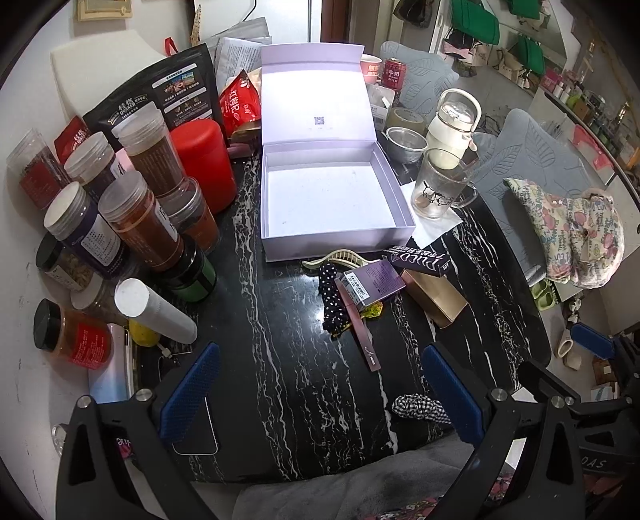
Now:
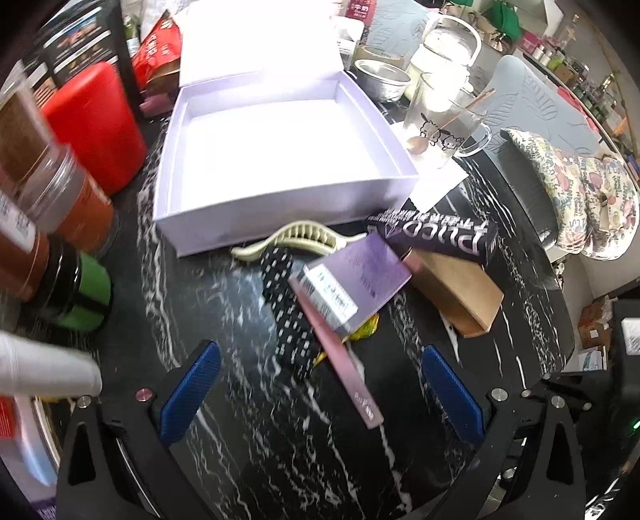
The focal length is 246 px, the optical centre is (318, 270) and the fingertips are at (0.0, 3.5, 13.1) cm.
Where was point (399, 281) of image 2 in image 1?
[397, 287]
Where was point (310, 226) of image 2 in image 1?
[348, 252]
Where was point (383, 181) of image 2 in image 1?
[392, 229]
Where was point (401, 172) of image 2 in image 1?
[406, 223]
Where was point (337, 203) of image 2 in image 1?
[365, 241]
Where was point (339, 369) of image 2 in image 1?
[357, 331]
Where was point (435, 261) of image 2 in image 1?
[419, 277]
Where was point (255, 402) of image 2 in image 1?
[306, 349]
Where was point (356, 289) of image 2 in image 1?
[370, 287]
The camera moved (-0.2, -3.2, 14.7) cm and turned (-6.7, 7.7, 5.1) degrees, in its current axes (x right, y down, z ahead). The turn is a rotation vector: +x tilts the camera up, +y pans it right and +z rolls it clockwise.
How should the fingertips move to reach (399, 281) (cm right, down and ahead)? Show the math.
Same point in image 1: (397, 287)
Lens distortion: small
Corrected for the turn = (397, 287) rotated by (6.7, -7.7, -5.1) degrees = (362, 253)
Disparity in x = 362 - 399 = -37 px
Pixels from centre = 362 - 318 = 44 px
Depth = (focal length * move right - pixels from centre * move ahead) / disparity = (246 * (-0.2) - 44 * 14.7) / (-37) = (-49.2 - 646.8) / (-37) = -696 / (-37) = 18.8 cm
Right of the camera ~ 6.4 cm
Down from the camera ~ 0.9 cm
From the fingertips = (right, down, depth) - fingertips = (6.4, 0.9, 18.8) - (0.0, 3.5, 13.1) = (6.4, -2.6, 5.7) cm
If I closed now, would that point be between the fingertips? no
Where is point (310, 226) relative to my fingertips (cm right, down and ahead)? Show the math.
Same point in image 1: (348, 252)
Lens distortion: small
Corrected for the turn = (348, 252) rotated by (6.7, -7.7, -5.1) degrees = (312, 222)
Disparity in y = 222 - 226 = -4 px, too small to triangulate
Depth ~ 19.5 cm
Right of the camera = (x - centre x) * depth / focal length = (310 - 318) * 19.5 / 246 = -0.6 cm
Down from the camera = (y - centre y) * depth / focal length = (226 - 270) * 19.5 / 246 = -3.5 cm
From the fingertips = (right, down, depth) - fingertips = (-0.6, -3.5, 19.5) - (0.0, 3.5, 13.1) = (-0.6, -7.0, 6.4) cm
If I closed now, would that point be between the fingertips? no
